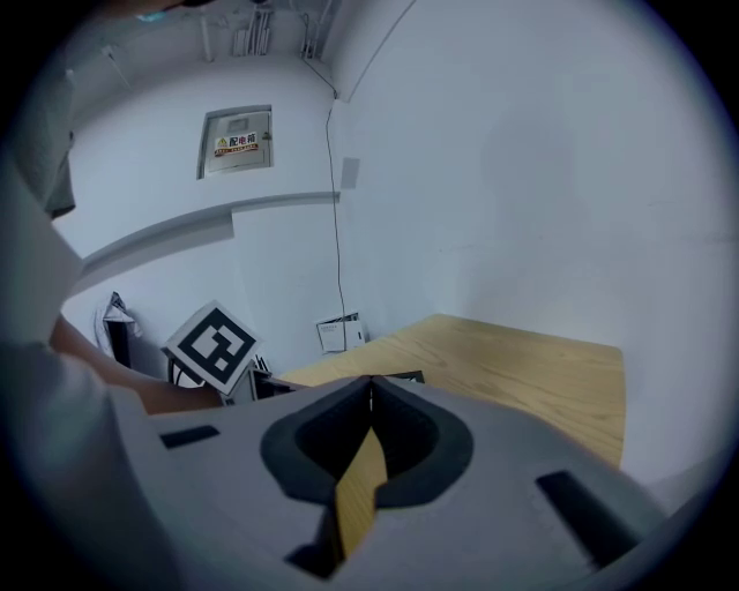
- At what distance from the camera does the spot at pixel [269, 320] appear?
(A) 335.1 cm (B) 174.7 cm (C) 47.5 cm (D) 91.1 cm
- (D) 91.1 cm
- How far does the spot at pixel [458, 293] lie from the point of view of this shot?
(A) 56.3 cm (B) 31.7 cm
- (A) 56.3 cm
- Which is farther out, the spot at pixel [229, 327] or the spot at pixel [296, 326]?
(A) the spot at pixel [229, 327] (B) the spot at pixel [296, 326]
- (B) the spot at pixel [296, 326]
- Tell me the distance from the viewpoint to the spot at pixel [231, 292].
(A) 87.5 cm (B) 52.7 cm (C) 241.1 cm (D) 145.2 cm
- (A) 87.5 cm
- ok so the spot at pixel [498, 368] and the spot at pixel [289, 217], which one is further away from the camera in this shot
(A) the spot at pixel [498, 368] (B) the spot at pixel [289, 217]
- (B) the spot at pixel [289, 217]
